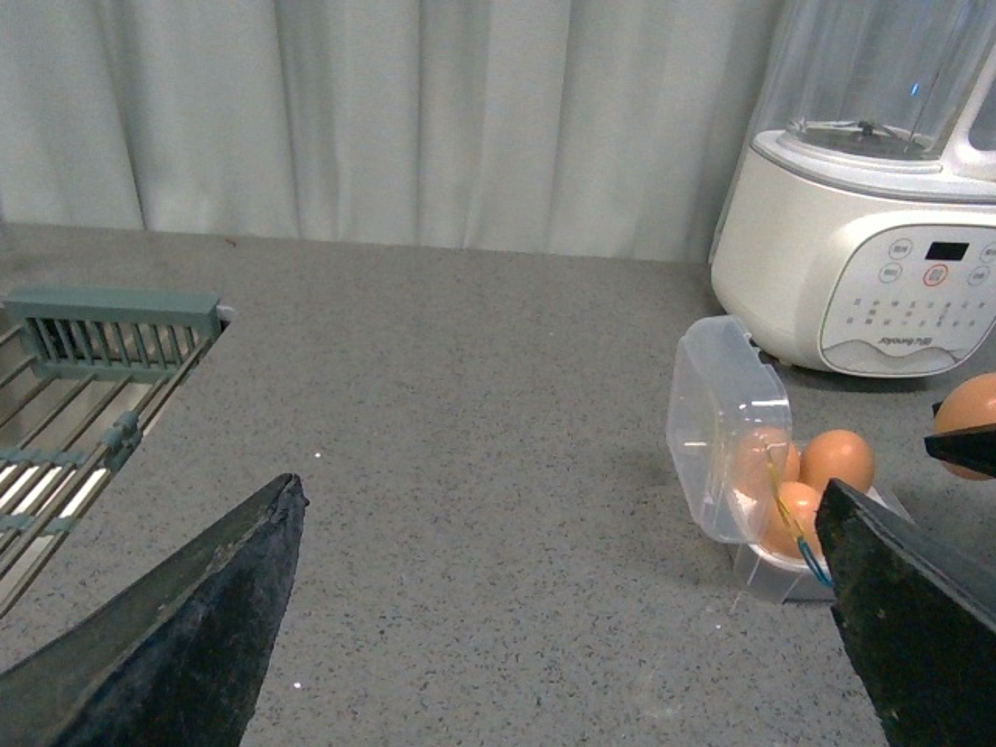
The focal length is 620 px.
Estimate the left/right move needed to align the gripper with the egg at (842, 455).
19.7 centimetres right.
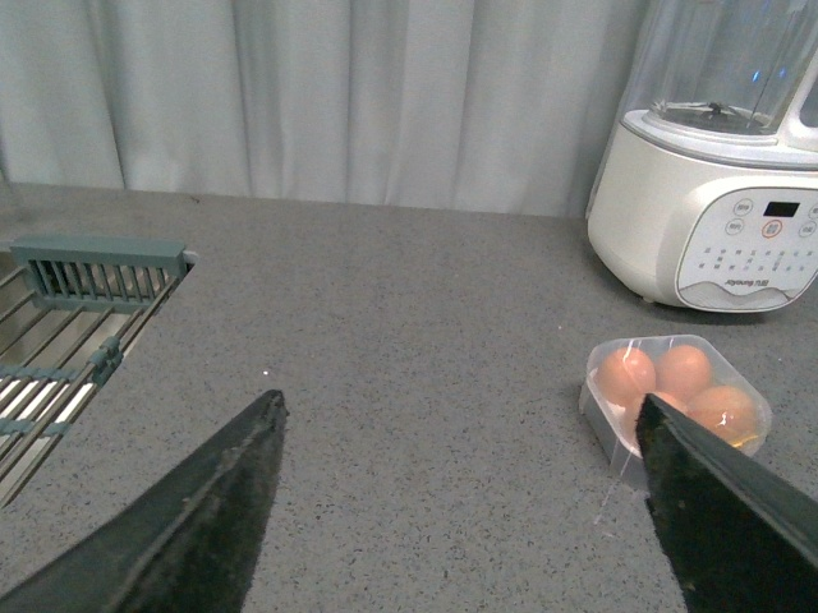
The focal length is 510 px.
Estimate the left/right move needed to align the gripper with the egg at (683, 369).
19.4 centimetres right.
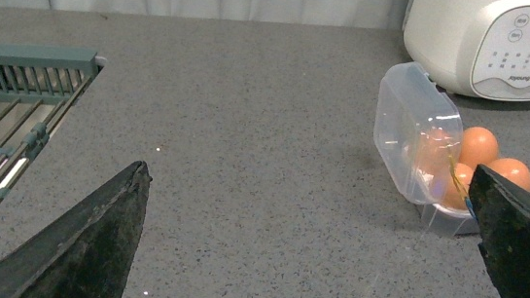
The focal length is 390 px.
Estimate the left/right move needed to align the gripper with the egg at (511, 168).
20.0 centimetres right.
